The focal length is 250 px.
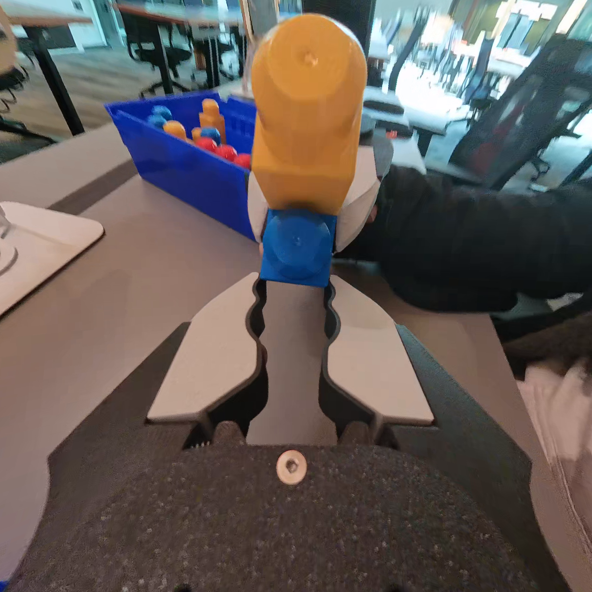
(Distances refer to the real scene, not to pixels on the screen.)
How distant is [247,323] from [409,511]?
0.067 m

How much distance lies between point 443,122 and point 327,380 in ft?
5.612

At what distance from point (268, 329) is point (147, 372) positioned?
0.190 m

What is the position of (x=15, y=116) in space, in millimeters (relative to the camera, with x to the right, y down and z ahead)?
(-2472, -1582, 2187)

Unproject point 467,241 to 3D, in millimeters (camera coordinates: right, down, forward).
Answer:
(190, -61, 275)

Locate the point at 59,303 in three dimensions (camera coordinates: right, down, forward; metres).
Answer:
(-0.239, 0.007, 0.251)

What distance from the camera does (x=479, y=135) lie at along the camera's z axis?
3.249ft

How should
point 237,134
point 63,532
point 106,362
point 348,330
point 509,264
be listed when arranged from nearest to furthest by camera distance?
point 63,532, point 348,330, point 106,362, point 509,264, point 237,134

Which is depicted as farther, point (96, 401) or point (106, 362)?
point (106, 362)

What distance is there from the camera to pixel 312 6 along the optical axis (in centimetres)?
15.0

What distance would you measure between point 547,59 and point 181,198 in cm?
126.0

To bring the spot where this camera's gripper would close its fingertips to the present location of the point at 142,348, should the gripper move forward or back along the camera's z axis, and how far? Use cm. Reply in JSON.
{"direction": "forward", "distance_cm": 8.7}

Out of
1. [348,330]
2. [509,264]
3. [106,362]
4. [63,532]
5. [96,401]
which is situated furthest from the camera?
[509,264]

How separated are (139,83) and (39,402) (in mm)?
4733

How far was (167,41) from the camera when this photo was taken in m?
2.922

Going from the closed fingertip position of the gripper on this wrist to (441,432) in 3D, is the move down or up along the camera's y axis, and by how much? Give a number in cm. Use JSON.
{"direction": "down", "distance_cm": 4.2}

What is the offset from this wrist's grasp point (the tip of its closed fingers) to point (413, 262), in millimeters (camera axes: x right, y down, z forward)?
(141, -31, 152)

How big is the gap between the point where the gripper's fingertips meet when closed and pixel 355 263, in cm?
22.3

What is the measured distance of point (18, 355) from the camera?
21.3cm

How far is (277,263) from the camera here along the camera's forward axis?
0.101 meters

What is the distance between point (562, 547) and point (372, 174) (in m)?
0.287

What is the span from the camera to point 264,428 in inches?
7.89

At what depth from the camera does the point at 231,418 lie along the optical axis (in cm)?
6.7

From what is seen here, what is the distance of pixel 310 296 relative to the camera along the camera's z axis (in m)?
0.298

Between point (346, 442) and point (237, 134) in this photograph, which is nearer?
point (346, 442)

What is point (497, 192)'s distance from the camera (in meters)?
0.284

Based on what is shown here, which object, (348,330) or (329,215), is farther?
(329,215)
